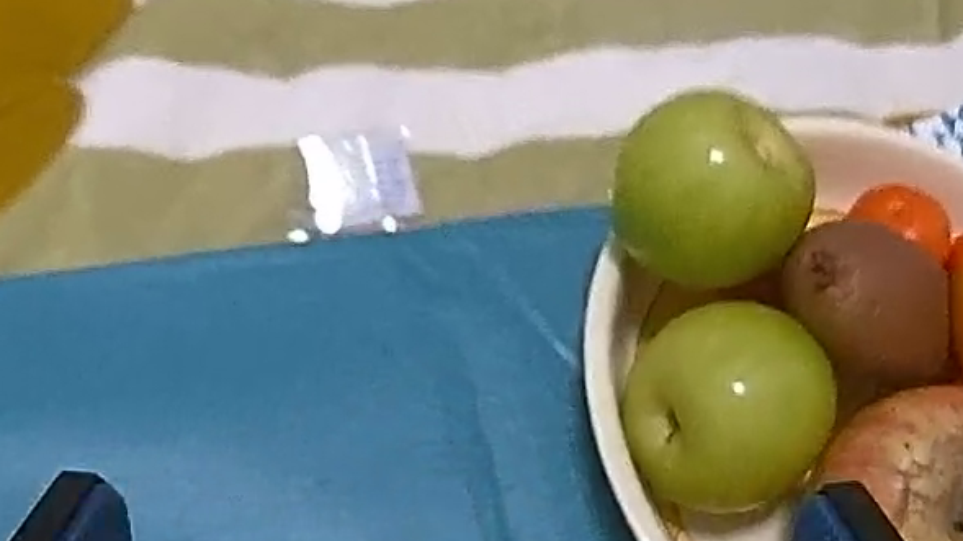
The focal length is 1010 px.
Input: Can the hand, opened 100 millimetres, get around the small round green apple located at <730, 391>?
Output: yes
